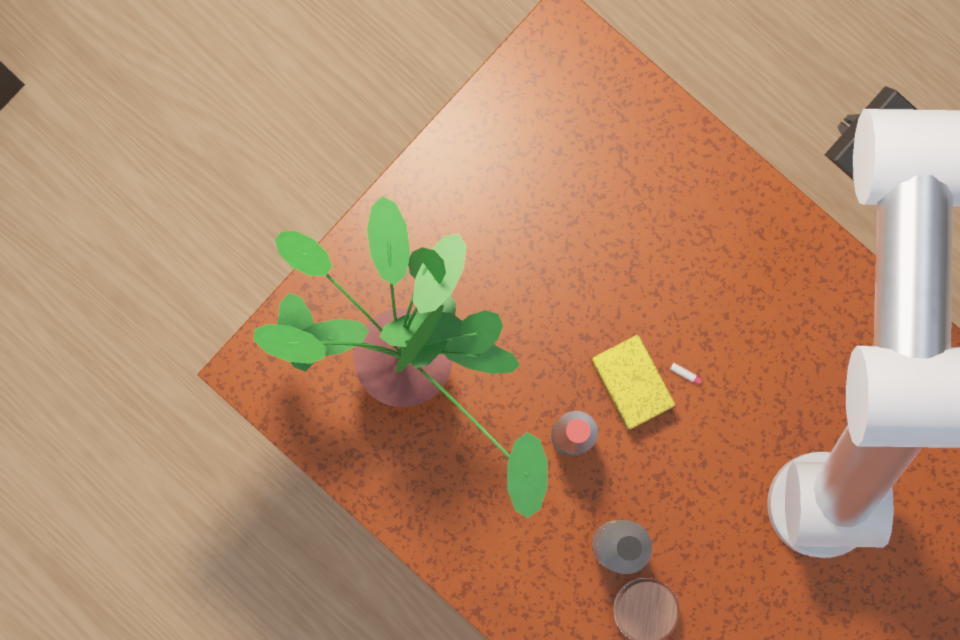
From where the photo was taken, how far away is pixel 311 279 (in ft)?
7.478

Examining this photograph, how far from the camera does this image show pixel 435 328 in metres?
1.971

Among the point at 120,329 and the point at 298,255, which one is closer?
the point at 298,255

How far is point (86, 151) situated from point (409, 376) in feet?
3.409

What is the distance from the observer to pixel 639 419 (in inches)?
87.52

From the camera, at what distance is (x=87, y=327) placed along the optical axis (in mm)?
2888

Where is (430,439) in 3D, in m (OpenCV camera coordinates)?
(-0.066, 0.160, 2.256)

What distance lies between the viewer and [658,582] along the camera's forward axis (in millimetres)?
2204

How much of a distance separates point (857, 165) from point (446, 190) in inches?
24.64

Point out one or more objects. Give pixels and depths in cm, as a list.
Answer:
- bottle (574, 433): 211.4 cm
- can (646, 610): 219.8 cm

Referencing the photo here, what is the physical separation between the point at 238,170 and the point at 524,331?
850 millimetres

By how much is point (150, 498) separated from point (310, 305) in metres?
0.741

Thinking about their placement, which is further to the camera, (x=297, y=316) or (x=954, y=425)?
(x=297, y=316)

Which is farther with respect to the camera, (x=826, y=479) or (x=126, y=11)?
(x=126, y=11)

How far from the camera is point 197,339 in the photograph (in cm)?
288.6

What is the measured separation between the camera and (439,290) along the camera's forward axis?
1887 millimetres

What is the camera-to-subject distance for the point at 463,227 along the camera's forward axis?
228.8cm

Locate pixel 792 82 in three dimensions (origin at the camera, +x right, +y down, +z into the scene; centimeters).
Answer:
(54.6, -41.5, 294.2)
